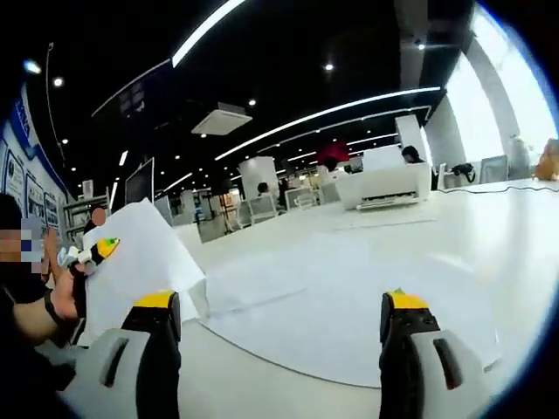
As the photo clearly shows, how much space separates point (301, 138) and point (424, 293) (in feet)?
18.274

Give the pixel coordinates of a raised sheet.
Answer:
[140, 262]

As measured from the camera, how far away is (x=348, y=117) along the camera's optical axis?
14.381 ft

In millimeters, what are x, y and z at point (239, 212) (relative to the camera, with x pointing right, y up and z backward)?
(-769, -2, -3469)

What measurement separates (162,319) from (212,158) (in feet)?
17.844

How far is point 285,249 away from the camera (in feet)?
1.341

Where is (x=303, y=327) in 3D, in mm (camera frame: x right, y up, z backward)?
(21, -105, -143)

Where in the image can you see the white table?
[489,227]

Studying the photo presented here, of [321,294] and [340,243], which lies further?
[340,243]

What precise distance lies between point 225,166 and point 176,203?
1.819 m

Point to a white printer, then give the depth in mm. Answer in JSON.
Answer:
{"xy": [384, 185], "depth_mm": 649}

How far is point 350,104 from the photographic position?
329.9 centimetres

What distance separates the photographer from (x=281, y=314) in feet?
0.561

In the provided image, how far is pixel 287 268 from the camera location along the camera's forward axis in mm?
296

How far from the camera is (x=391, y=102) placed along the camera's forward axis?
3495 mm

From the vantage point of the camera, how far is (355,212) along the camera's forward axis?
665 mm

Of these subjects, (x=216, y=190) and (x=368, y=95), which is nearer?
(x=368, y=95)

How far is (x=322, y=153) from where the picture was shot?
304.7cm

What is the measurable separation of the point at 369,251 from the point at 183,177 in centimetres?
551.9

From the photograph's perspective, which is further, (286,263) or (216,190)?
(216,190)
